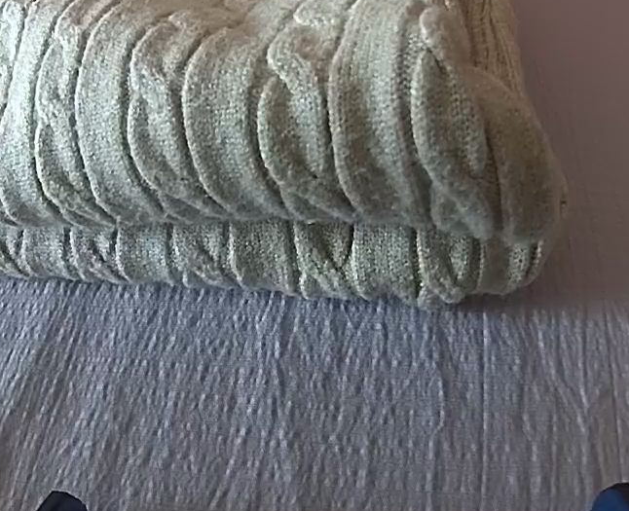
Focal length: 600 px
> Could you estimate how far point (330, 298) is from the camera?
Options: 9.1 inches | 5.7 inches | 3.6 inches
5.7 inches
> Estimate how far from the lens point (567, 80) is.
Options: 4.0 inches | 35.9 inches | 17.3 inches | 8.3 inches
8.3 inches
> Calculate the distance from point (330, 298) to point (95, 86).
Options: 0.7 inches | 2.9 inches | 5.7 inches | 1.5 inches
2.9 inches
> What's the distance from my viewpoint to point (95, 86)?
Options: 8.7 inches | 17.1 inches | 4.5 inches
4.5 inches
